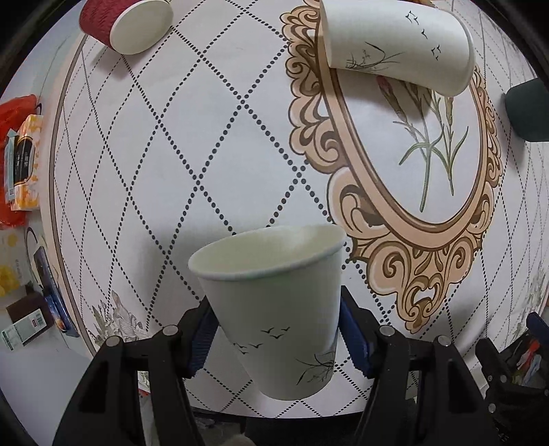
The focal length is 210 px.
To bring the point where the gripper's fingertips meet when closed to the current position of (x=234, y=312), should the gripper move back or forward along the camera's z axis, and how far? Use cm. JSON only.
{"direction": "back", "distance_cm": 5.9}

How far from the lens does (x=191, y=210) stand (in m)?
0.14

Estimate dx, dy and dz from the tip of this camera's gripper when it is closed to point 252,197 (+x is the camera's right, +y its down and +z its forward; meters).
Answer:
(-0.015, -0.058, 0.006)

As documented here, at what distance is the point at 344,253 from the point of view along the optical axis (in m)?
0.14

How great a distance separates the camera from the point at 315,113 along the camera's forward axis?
0.397 ft

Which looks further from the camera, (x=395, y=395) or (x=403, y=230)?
(x=403, y=230)

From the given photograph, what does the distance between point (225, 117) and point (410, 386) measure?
1.071 feet

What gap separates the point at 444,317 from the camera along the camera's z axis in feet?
0.46

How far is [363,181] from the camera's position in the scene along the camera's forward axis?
0.13 metres

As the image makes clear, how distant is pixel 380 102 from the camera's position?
11.5cm

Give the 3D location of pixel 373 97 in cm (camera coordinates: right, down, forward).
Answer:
(6.9, -9.6, 11.4)

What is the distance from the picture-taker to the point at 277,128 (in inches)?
4.94

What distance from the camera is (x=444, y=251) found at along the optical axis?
0.427 ft

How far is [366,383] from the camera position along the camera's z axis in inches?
6.32

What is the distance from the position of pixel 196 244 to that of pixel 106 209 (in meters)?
0.10

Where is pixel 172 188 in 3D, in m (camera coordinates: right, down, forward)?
(-0.076, -0.033, 0.140)

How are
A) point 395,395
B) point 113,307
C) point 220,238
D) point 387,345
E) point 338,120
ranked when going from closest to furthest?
point 395,395, point 387,345, point 338,120, point 220,238, point 113,307

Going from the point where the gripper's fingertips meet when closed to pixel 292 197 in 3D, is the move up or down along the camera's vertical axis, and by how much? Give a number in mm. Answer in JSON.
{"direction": "up", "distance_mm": 58}

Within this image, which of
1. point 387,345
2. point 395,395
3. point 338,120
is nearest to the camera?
point 395,395

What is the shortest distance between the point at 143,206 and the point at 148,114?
0.08m

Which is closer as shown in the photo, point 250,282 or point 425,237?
point 250,282

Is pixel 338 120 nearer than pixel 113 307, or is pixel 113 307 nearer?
pixel 338 120

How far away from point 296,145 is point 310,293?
9.6 cm

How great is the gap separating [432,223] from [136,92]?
27.0 cm

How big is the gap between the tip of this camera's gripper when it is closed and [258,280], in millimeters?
70

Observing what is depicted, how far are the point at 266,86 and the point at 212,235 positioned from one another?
11.3cm

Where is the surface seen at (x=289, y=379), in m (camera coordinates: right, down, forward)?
(0.006, 0.068, 0.080)
